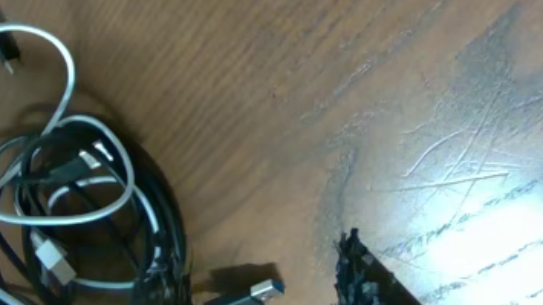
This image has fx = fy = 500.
Query: How far apart, point to point, are the spot at <289, 115> and the spot at <398, 81> (metres)?
Result: 0.049 metres
Query: Tell me how far into the scene the spot at <462, 42> sits, measured from the camera. In metres, please.
Result: 0.181 metres
Query: In this image, is the spot at <429, 106> over 0.1 metres away from the camera? True or false?
Result: True
Query: Let me know the depth of the spot at <398, 81>. In metres, please.
Result: 0.194 metres
Query: Determine the distance from the spot at <123, 104> to the spot at <462, 42>. In metres, please.
Result: 0.163 metres
Query: If I drew a straight line from the spot at <429, 106> to the spot at <228, 157>, how long would it be (metres)?
Result: 0.094 metres
